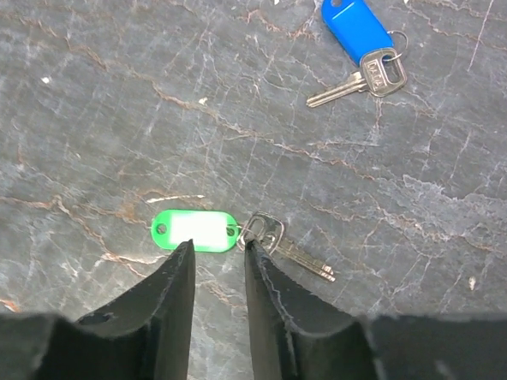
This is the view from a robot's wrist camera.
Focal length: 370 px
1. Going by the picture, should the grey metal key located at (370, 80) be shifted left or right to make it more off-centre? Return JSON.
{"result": "right"}
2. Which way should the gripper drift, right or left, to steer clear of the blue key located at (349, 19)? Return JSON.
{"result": "left"}
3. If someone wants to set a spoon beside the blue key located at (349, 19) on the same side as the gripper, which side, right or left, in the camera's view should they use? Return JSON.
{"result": "left"}
